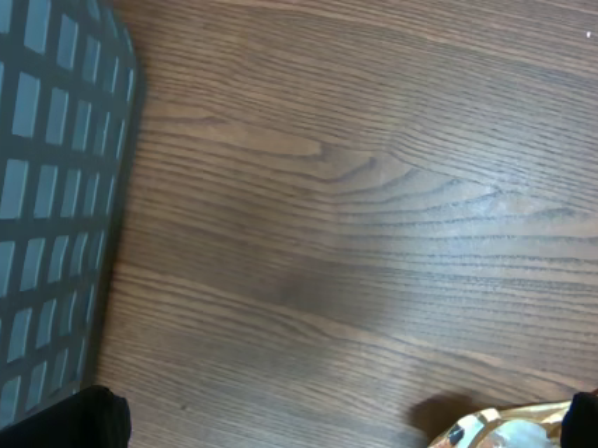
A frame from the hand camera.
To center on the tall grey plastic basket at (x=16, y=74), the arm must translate left.
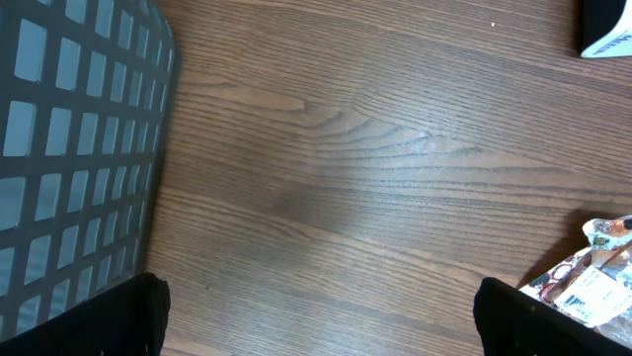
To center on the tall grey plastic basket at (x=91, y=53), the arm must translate left.
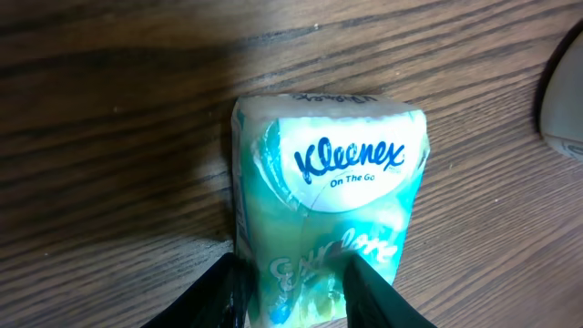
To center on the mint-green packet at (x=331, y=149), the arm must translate right.
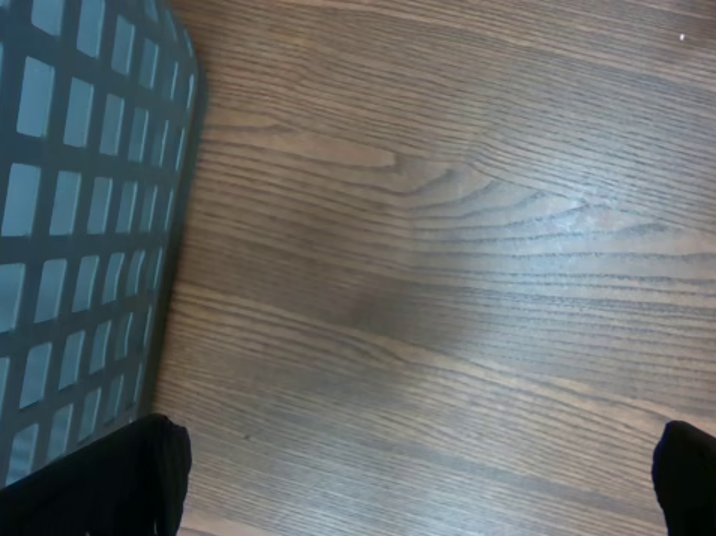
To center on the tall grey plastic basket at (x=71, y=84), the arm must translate left.
